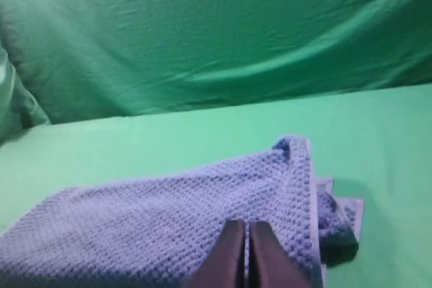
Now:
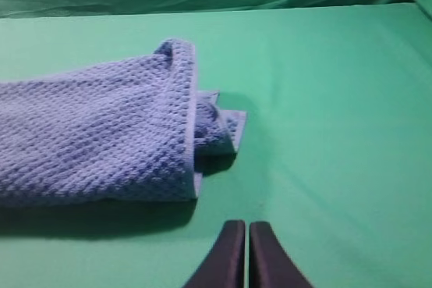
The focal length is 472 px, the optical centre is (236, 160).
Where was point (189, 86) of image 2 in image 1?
[308, 181]
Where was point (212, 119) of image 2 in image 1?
[331, 209]
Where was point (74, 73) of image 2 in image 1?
[207, 169]
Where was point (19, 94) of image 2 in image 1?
[165, 189]
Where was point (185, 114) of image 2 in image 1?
[307, 209]
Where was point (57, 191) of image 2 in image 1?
hidden
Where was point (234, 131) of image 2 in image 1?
[353, 220]
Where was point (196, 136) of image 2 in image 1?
[318, 229]
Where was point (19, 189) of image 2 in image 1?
[171, 276]
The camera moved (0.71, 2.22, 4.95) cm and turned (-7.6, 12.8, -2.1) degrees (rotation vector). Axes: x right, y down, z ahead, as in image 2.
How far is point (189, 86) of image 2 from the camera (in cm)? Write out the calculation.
In image 1: (308, 181)
Lens distortion: small
Corrected for the turn = (308, 181) rotated by (7.6, -12.8, 2.1) degrees = (202, 119)
Parallax in y = 119 − 86 = 33 px
Pixels from centre = 119 − 160 = -41 px
Depth = (focal length × move down − pixels from centre × move ahead) ÷ parallax = (472 × 2.22 − (-41) × 4.95) ÷ 33 = (1047.84 − (-202.95)) ÷ 33 = 1250.79 ÷ 33 = 37.9 cm
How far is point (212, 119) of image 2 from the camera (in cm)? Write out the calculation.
In image 1: (331, 209)
Lens distortion: small
Corrected for the turn = (331, 209) rotated by (7.6, -12.8, 2.1) degrees = (223, 147)
Parallax in y = 147 − 119 = 28 px
Pixels from centre = 147 − 160 = -13 px
Depth = (focal length × move down − pixels from centre × move ahead) ÷ parallax = (472 × 2.22 − (-13) × 4.95) ÷ 28 = (1047.84 − (-64.35)) ÷ 28 = 1112.19 ÷ 28 = 39.7 cm
